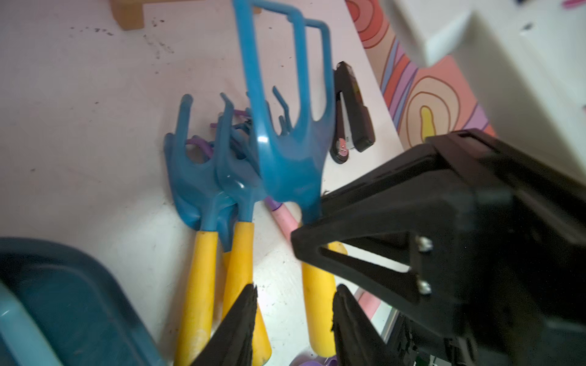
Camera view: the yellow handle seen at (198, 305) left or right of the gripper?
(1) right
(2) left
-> 2
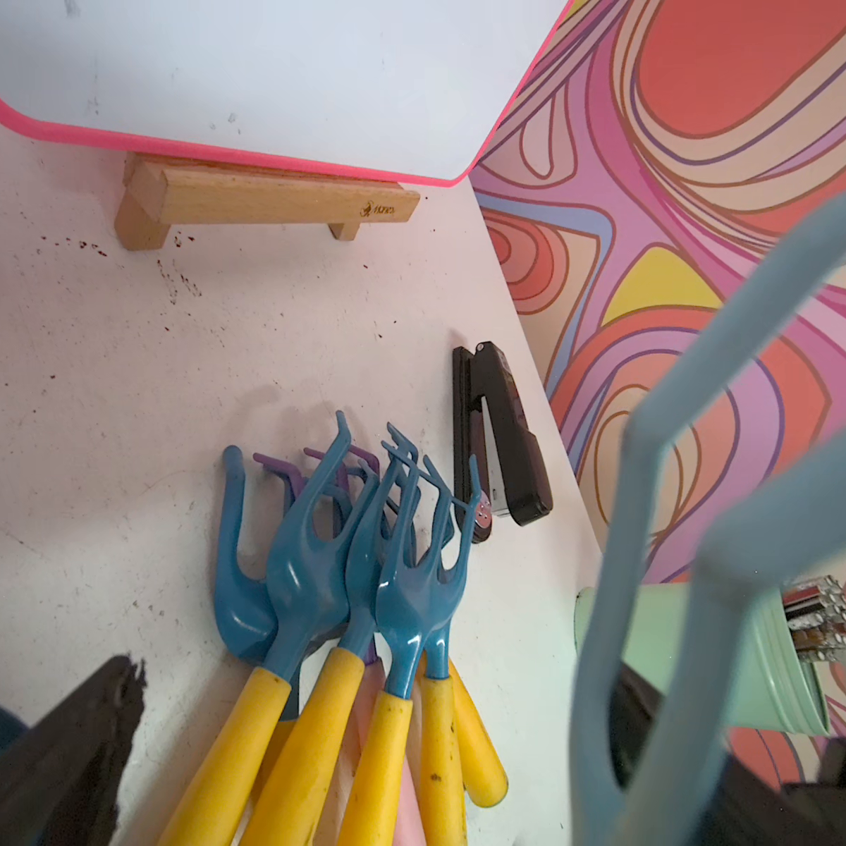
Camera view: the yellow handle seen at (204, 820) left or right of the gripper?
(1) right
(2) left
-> 2
